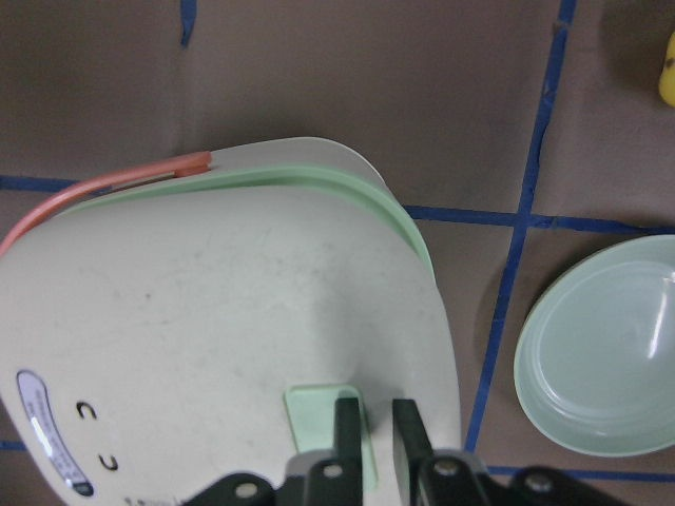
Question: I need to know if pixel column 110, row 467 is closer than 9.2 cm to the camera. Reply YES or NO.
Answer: NO

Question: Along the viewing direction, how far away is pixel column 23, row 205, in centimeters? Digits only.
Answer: 35.5

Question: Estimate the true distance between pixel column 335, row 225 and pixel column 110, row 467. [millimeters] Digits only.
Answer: 136

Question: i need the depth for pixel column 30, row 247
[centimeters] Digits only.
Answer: 17.6

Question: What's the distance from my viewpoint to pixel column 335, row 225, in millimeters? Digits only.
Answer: 161

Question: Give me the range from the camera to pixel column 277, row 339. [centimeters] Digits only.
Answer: 16.2

